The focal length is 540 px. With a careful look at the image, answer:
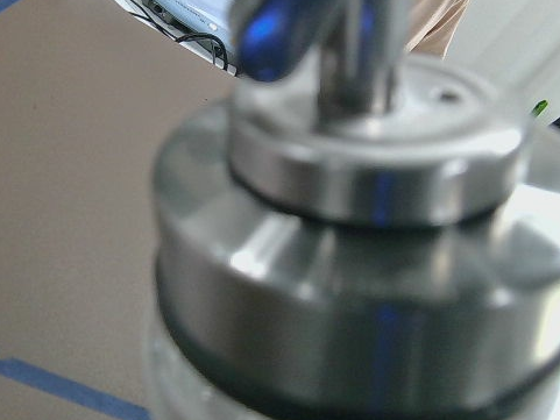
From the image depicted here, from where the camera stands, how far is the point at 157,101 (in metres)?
0.47

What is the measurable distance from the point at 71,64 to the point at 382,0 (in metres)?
0.33

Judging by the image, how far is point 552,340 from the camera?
0.30 metres

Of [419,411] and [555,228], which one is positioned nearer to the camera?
[419,411]

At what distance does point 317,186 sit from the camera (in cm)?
19.1

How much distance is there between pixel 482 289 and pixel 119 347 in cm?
18.6

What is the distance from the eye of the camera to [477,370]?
219 mm

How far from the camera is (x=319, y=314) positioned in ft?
0.58

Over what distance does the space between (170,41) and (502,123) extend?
0.40 metres

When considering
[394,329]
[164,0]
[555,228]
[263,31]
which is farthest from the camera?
[164,0]

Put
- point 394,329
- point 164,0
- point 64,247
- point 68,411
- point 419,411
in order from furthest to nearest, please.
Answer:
point 164,0
point 64,247
point 68,411
point 419,411
point 394,329

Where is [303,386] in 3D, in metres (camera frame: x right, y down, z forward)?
(0.008, 0.061, 0.190)

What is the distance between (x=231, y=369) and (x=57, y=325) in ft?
0.41

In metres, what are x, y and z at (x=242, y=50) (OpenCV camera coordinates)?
(-0.010, -0.042, 0.141)

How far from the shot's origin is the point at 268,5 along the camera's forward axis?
0.450 ft

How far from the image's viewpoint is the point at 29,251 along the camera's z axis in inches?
11.66

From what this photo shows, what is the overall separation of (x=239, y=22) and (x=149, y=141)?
29.5 centimetres

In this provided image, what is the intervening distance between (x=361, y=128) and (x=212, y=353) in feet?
0.33

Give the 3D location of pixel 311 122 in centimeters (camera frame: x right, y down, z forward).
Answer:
(1.2, -3.3, 20.3)

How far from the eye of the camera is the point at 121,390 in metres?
0.27

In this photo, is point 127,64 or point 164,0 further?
point 164,0

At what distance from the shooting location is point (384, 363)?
186mm

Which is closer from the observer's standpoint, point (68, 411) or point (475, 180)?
point (475, 180)
